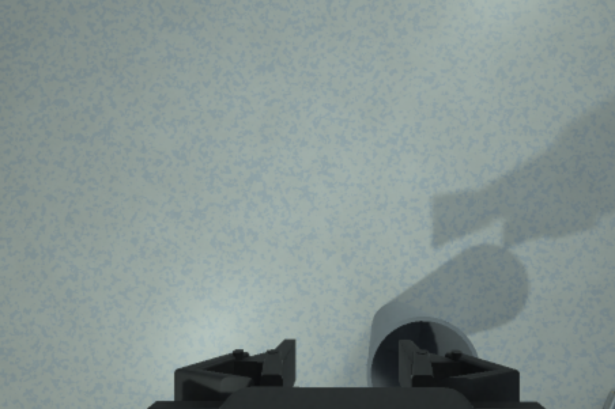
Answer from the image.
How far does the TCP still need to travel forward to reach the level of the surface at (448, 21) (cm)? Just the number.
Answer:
16
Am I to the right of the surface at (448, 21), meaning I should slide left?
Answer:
No
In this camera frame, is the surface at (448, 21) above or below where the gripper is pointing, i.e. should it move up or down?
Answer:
up
